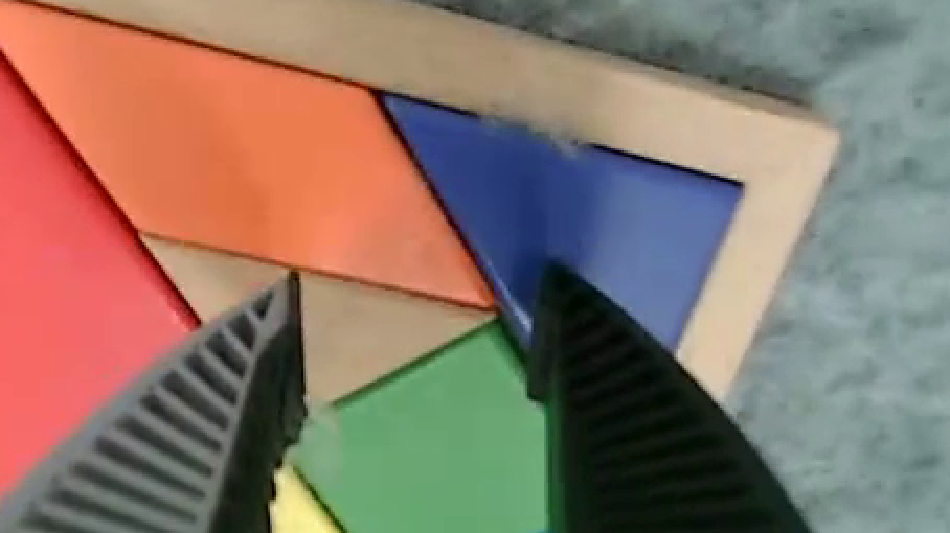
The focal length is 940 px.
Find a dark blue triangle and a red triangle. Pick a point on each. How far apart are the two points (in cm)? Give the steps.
Dark blue triangle: pixel (599, 214), depth ≈ 12.4 cm
Red triangle: pixel (5, 308), depth ≈ 12.5 cm
Gap across the image ≈ 7.9 cm
Depth gap = 12.5 − 12.4 = 0.1 cm
Total distance = √(gap across the image² + depth gap²) = √(7.9² + 0.1²) = 7.9 cm
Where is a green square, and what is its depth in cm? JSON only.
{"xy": [432, 465], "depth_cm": 13.6}
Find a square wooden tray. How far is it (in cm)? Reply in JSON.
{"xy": [304, 3], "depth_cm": 11.2}
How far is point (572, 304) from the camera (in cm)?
11.8
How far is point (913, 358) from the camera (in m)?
0.143
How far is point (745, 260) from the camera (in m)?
0.127
